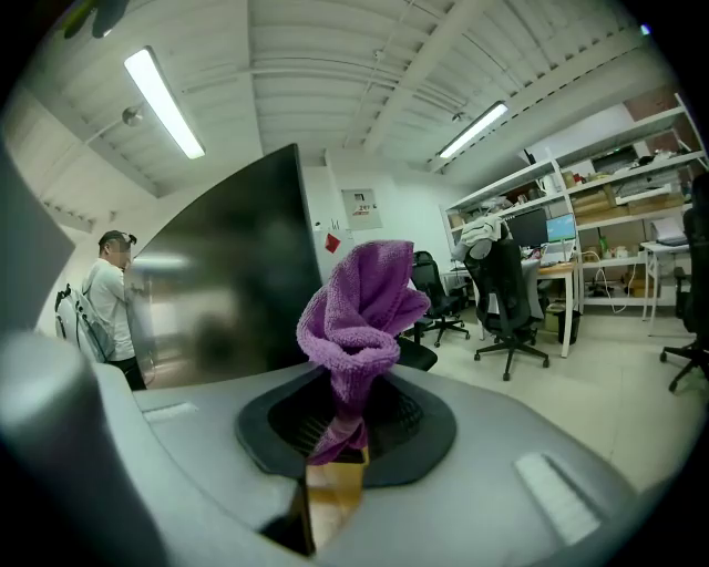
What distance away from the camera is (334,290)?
0.09 metres

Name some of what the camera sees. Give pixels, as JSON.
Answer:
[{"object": "cloth", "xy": [360, 310]}, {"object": "screen", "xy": [233, 277]}]

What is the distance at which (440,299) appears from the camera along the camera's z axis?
167.2cm

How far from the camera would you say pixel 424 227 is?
8.300ft

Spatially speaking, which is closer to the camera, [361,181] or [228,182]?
[228,182]

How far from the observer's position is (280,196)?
0.15 metres

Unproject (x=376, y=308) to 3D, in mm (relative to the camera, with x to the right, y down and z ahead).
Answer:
(14, 17, 99)

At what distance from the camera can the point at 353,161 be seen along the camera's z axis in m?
2.04

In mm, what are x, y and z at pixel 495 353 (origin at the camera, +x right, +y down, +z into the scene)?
(1290, 674, 1172)

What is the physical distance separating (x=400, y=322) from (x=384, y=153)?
305.1cm

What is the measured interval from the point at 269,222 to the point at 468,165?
3.75 metres

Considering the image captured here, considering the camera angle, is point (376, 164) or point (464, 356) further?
point (376, 164)

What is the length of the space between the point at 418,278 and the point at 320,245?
3.817ft

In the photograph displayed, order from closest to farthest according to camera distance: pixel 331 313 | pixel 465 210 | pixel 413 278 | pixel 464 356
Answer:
pixel 331 313
pixel 464 356
pixel 413 278
pixel 465 210

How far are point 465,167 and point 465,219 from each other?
3.425ft

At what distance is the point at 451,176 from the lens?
2.79m

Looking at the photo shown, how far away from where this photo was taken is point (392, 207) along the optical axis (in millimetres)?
2186

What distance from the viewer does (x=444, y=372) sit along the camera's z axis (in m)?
1.21
